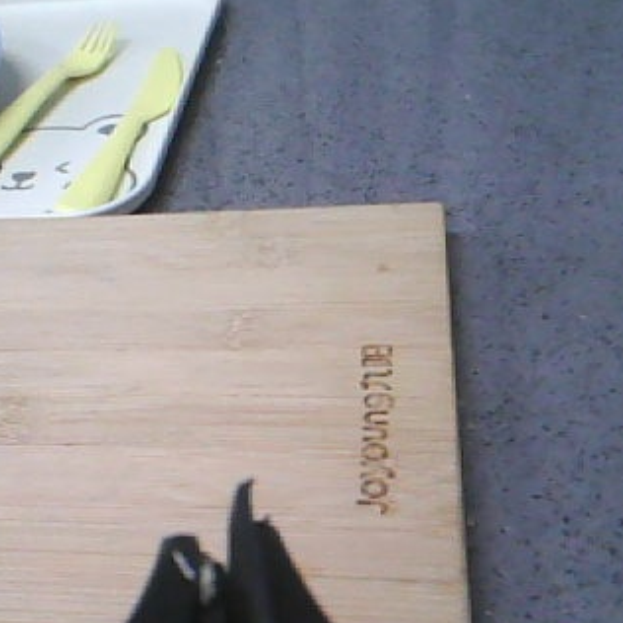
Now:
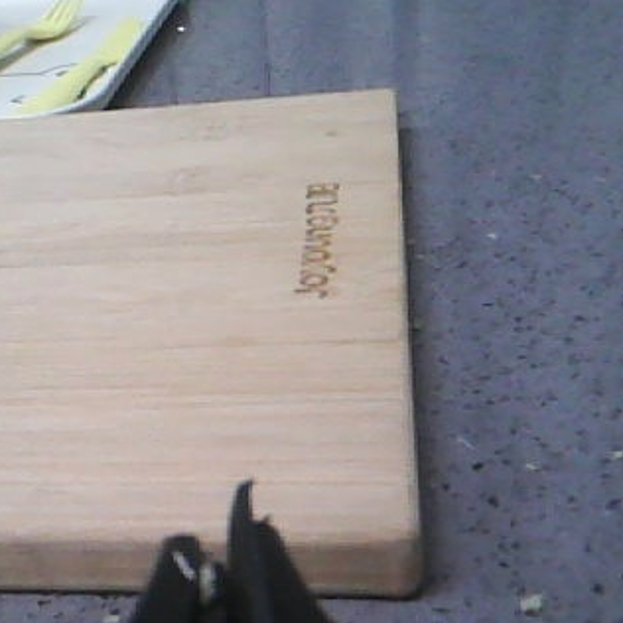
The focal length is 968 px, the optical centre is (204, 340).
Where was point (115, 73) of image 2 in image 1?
[161, 144]
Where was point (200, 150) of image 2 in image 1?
[253, 282]
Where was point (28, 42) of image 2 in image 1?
[67, 81]
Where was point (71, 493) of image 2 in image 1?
out of view
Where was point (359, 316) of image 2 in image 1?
[420, 543]
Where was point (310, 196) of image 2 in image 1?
[365, 362]
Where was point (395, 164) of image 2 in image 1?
[446, 321]
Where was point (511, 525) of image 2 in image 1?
out of view
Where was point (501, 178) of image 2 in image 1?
[548, 317]
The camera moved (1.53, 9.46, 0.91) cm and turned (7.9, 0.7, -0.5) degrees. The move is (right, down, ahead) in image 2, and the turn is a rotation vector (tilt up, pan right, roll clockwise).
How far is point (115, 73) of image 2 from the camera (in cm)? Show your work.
Match in image 1: (161, 144)
Lens distortion: small
Corrected for the turn = (161, 144) rotated by (-7.9, -0.7, 0.5) degrees = (151, 280)
Disparity in y = 280 - 73 = 207 px
Pixels from centre = 280 - 340 = -60 px
Depth = (focal length × move down - pixels from centre × move ahead) / disparity = (968 × 9.46 - (-60) × 0.91) / 207 = (9157.28 - (-54.6)) / 207 = 9211.88 / 207 = 44.5 cm
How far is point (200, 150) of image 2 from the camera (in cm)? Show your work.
Match in image 1: (253, 282)
Lens distortion: small
Corrected for the turn = (253, 282) rotated by (-7.9, -0.7, 0.5) degrees = (241, 416)
Disparity in y = 416 - 150 = 266 px
Pixels from centre = 416 - 340 = 76 px
Depth = (focal length × move down - pixels from centre × move ahead) / disparity = (968 × 9.46 - 76 × 0.91) / 266 = (9157.28 - 69.16) / 266 = 9088.12 / 266 = 34.2 cm
